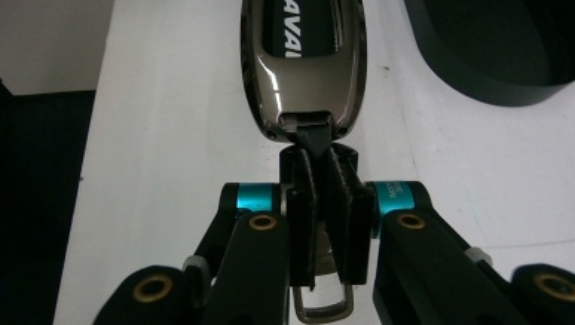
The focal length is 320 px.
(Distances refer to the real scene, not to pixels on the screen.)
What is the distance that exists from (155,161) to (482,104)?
0.286 m

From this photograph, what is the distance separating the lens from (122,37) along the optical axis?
0.296 meters

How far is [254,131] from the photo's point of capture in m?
0.266

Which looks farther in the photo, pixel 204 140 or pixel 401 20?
pixel 401 20

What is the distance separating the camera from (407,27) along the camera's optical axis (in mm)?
324

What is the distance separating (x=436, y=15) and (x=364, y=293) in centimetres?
28.4

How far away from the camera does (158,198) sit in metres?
0.238

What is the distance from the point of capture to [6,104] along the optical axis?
17.87 inches

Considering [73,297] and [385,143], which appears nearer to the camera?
[73,297]

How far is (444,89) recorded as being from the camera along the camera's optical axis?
0.295 m

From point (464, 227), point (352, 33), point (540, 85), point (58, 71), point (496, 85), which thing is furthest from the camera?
point (58, 71)

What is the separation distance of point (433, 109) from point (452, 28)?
10.5 cm

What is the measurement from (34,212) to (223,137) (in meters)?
0.298

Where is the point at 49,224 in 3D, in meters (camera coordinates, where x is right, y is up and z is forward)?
(-0.290, -0.076, 0.386)

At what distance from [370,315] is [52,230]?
1.246 feet

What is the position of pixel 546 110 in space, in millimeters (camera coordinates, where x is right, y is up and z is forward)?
(234, 47, 293)

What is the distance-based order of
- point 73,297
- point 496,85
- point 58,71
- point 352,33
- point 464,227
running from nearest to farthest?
point 352,33 → point 73,297 → point 464,227 → point 496,85 → point 58,71

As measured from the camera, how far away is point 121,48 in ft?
0.957

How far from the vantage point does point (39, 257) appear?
370 millimetres

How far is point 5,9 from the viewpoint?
45.29 inches

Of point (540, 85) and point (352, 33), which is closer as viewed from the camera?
point (352, 33)

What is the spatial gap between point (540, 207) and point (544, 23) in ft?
0.683

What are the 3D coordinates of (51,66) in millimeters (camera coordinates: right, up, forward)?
(-800, 327, 1067)
